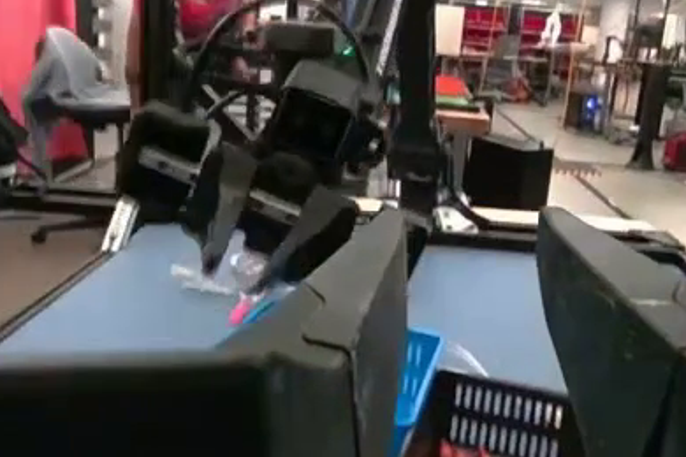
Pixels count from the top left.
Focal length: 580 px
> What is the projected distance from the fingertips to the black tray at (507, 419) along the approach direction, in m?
0.212 m
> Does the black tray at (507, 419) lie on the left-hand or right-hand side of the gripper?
Right
